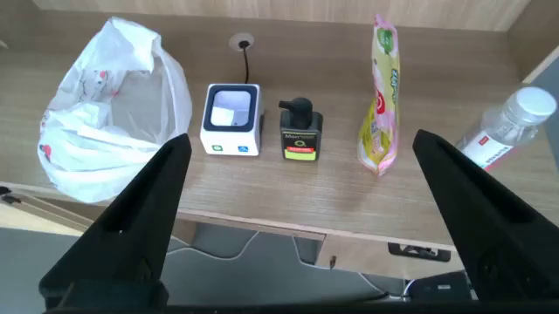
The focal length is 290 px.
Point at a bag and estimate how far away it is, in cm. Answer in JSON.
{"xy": [119, 110], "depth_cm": 57.4}
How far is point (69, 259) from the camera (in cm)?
6.7
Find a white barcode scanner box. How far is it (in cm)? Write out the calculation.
Location: (231, 120)
Edges: (229, 155), (234, 83)
Size in the image = √((234 − 229)² + (155 − 83)²) = 72 px
Real size ≈ 12.6 cm
Distance from the camera = focal length × real size / size in the image = 290 × 12.6 / 72 = 50.8 cm
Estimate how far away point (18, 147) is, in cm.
54.8
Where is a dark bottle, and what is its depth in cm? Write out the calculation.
Location: (300, 119)
Edges: (280, 130), (321, 128)
Size in the image = √((321 − 280)² + (130 − 128)²) = 41 px
Real size ≈ 6.0 cm
Distance from the camera = focal length × real size / size in the image = 290 × 6.0 / 41 = 42.4 cm
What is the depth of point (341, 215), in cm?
45.7
